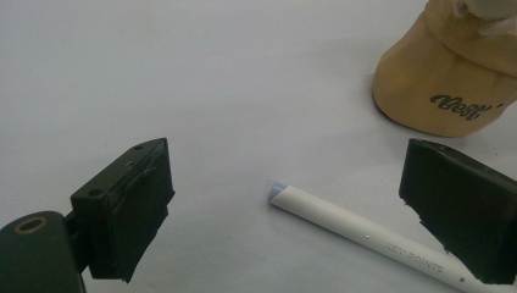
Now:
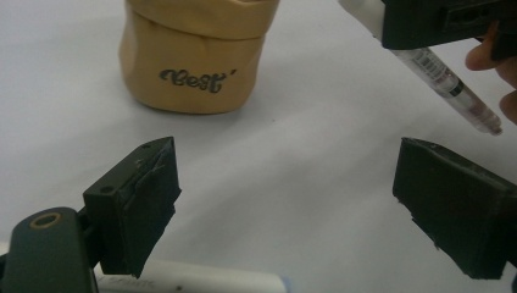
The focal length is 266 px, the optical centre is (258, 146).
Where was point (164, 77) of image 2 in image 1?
[433, 100]
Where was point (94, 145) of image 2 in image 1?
[356, 144]
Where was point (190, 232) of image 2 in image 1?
hidden
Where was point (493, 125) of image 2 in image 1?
out of view
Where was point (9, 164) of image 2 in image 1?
[306, 145]
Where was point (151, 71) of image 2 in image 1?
[425, 94]
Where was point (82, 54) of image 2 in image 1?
[331, 68]
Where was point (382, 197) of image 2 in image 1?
out of view
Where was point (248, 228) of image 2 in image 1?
hidden
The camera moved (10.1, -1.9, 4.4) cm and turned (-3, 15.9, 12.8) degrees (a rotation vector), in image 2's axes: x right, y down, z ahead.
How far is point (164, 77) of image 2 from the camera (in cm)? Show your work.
Match in image 1: (433, 100)
Lens distortion: small
Without the rotation = (433, 100) rotated by (3, -15.9, -12.8) degrees = (330, 66)
Disparity in x = 330 − 164 = 166 px
Pixels from centre = 330 − 258 = 72 px
Depth = (focal length × move right − pixels from centre × move ahead) ÷ disparity = (266 × 10.1 − 72 × 4.4) ÷ 166 = (2686.6 − 316.8) ÷ 166 = 2369.8 ÷ 166 = 14.3 cm
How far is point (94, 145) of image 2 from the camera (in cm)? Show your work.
Match in image 1: (356, 144)
Lens distortion: small
Without the rotation = (356, 144) rotated by (3, -15.9, -12.8) degrees = (275, 118)
Disparity in x = 275 − 94 = 181 px
Pixels from centre = 275 − 258 = 17 px
Depth = (focal length × move right − pixels from centre × move ahead) ÷ disparity = (266 × 10.1 − 17 × 4.4) ÷ 181 = (2686.6 − 74.8) ÷ 181 = 2611.8 ÷ 181 = 14.4 cm
